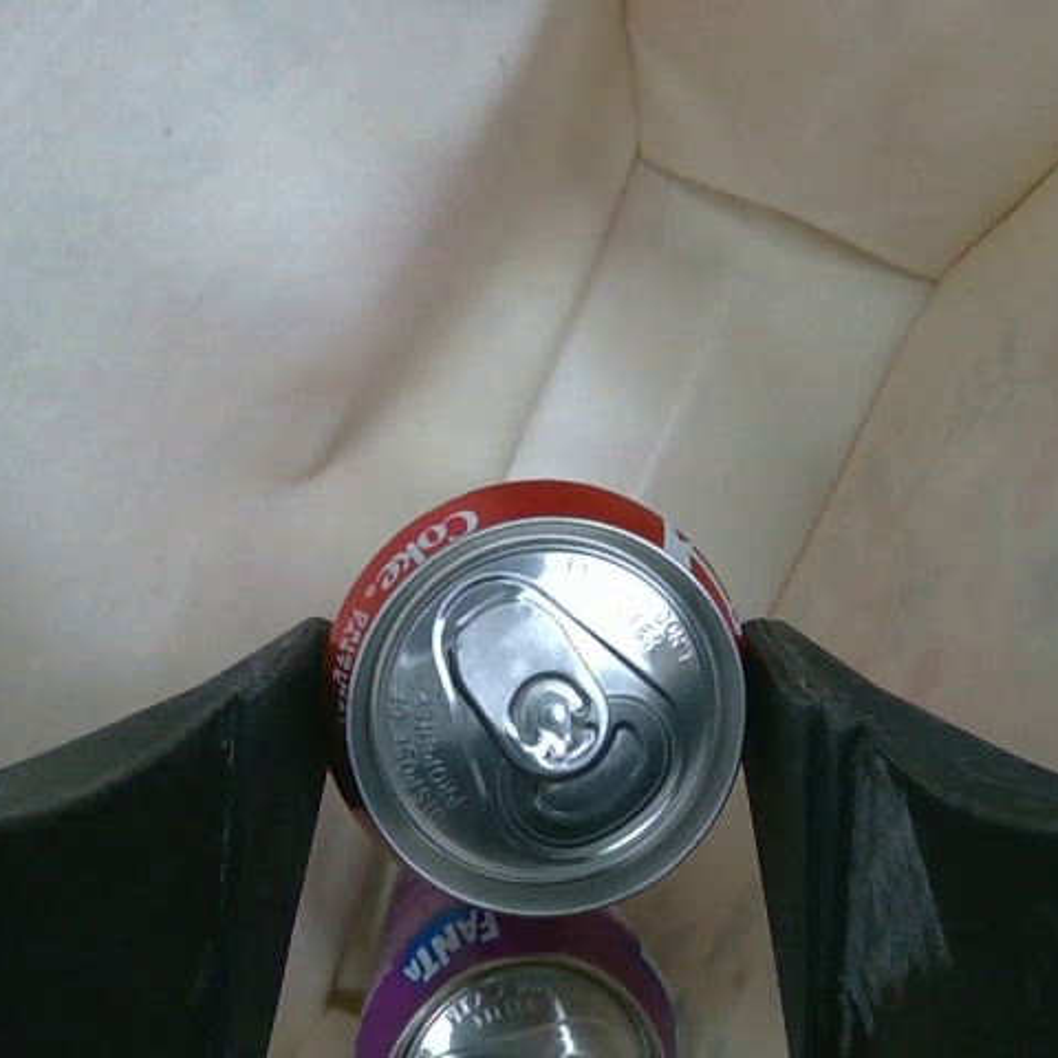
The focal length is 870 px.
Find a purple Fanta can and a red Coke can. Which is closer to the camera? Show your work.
Purple Fanta can: at (525, 1003), depth ≈ 15.6 cm
Red Coke can: at (547, 706), depth ≈ 11.7 cm
Comparison: 11.7 < 15.6
Closer to the camera: red Coke can
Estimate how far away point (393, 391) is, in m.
0.21
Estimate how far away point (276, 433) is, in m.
0.18
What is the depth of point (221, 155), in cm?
13.1
